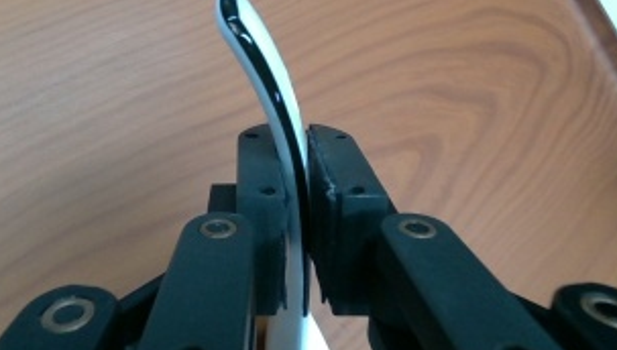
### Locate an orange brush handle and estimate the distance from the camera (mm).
Can't see any orange brush handle.

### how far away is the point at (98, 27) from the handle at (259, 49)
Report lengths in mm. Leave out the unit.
84

